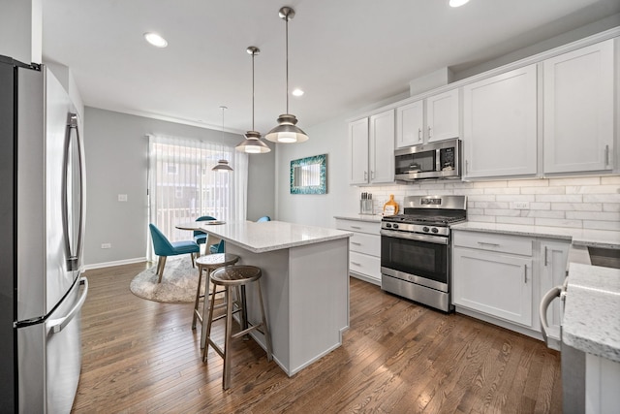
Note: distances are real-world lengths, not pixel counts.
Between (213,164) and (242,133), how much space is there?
105 cm

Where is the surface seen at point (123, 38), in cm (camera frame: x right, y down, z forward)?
(-179, -162, 244)

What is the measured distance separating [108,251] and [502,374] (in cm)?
548

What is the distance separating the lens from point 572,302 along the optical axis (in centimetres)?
59

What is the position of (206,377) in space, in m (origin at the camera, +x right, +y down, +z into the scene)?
(-0.70, 1.15, 1.72)

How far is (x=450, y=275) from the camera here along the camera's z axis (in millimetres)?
2588

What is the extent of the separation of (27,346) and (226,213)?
180 inches

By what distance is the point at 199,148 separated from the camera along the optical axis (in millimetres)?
5145

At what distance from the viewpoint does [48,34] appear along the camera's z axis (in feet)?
7.79

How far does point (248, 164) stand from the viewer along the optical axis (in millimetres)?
5910

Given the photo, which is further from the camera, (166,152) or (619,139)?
(166,152)

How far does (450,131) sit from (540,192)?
1.04m

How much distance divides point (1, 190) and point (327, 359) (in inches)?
80.1

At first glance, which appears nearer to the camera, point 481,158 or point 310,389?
point 310,389

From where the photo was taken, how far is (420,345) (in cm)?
208

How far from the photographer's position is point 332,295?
6.61ft

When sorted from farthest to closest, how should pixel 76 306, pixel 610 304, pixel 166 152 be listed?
pixel 166 152 > pixel 76 306 > pixel 610 304

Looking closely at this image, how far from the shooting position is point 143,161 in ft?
15.3

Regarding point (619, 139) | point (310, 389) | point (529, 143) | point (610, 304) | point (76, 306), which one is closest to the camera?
point (610, 304)

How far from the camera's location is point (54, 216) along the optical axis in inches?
45.9

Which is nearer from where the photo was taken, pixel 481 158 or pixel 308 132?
pixel 481 158

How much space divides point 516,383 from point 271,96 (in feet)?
13.2

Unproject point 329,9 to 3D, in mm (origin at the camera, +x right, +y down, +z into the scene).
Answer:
(161, -1599, 2053)
